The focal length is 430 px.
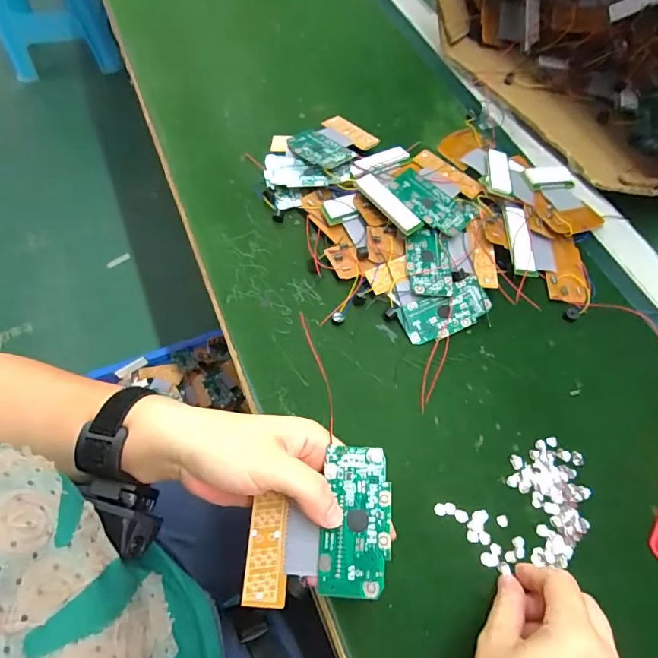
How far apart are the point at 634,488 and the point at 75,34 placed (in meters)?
2.003

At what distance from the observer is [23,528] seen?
0.216 metres

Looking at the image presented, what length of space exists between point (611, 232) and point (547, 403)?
21.6 centimetres

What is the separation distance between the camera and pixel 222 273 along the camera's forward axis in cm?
41.7

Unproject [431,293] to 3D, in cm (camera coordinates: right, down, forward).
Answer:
(9.5, -3.3, 39.9)

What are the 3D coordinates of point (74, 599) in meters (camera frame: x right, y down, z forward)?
(-0.129, 0.138, 0.219)

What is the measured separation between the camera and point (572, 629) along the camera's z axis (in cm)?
23.3

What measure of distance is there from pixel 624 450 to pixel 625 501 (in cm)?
4.2

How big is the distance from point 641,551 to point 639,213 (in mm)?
394

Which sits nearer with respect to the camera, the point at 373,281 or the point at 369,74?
the point at 373,281

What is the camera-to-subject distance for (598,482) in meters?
0.344

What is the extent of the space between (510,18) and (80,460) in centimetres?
70.7

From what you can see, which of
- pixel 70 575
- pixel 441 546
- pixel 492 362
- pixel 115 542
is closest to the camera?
pixel 70 575

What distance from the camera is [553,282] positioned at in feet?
1.380

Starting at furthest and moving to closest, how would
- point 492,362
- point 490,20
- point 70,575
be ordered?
1. point 490,20
2. point 492,362
3. point 70,575

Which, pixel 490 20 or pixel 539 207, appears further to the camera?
pixel 490 20

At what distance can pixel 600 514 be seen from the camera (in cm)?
33.4

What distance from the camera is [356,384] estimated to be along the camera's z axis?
377mm

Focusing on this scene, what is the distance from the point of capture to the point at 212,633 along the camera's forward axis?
0.382 metres

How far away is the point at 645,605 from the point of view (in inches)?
12.17

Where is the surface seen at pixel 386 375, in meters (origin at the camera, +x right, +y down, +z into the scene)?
(0.051, 0.041, 0.380)

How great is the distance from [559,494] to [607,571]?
5.8 centimetres

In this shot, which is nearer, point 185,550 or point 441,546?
point 441,546
